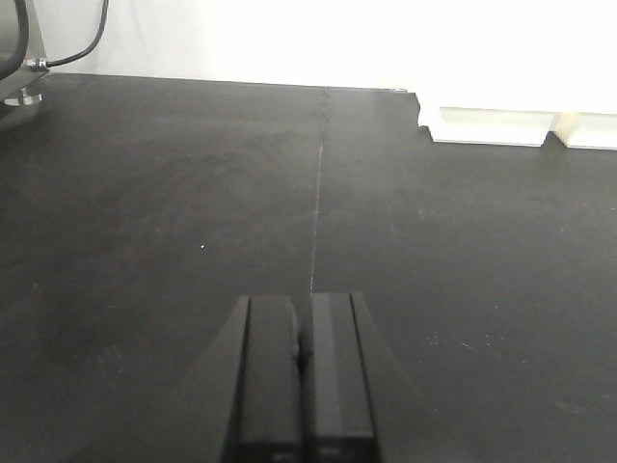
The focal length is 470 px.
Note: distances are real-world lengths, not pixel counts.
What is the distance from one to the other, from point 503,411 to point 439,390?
0.036 meters

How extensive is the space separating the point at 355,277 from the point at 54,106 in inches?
20.24

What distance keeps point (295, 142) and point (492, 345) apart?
0.339 meters

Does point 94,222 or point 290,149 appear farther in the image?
point 290,149

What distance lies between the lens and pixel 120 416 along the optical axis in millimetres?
264

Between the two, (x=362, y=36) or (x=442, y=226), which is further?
(x=362, y=36)

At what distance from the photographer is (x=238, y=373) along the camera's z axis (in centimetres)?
8.3

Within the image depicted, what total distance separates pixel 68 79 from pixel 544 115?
68.4cm

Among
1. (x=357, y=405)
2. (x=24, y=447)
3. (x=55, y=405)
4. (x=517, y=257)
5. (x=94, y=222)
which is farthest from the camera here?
(x=94, y=222)

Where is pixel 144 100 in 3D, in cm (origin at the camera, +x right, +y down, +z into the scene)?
(-22.3, -15.7, 68.7)

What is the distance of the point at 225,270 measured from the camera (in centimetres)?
37.0

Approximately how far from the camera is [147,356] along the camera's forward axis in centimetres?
29.9

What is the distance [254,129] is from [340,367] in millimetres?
540

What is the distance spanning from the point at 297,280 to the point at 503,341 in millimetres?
147

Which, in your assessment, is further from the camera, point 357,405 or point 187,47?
point 187,47

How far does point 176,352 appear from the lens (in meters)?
0.302

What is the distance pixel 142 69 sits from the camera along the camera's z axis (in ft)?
2.588

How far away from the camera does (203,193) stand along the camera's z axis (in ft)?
1.534

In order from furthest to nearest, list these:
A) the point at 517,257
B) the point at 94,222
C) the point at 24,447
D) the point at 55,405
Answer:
the point at 94,222 → the point at 517,257 → the point at 55,405 → the point at 24,447

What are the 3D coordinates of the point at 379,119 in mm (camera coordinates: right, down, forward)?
(109, -124, 649)

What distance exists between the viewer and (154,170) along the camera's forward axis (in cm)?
50.8

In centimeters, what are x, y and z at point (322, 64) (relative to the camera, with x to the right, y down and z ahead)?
(3.7, -23.3, 76.3)

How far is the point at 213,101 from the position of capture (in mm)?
690
